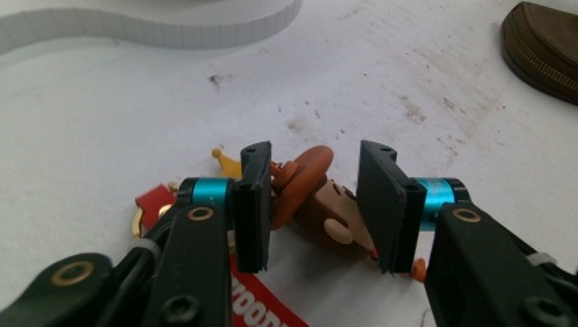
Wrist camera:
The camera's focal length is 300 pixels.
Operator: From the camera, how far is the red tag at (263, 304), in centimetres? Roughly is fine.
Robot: 10 centimetres
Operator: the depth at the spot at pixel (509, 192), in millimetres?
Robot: 159 millimetres
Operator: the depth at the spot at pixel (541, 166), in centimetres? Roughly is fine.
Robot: 18 centimetres
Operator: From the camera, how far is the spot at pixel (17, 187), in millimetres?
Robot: 111 millimetres
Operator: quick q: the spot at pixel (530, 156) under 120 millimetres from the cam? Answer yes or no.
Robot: No
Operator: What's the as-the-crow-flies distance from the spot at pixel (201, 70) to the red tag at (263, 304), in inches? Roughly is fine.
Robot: 5 inches
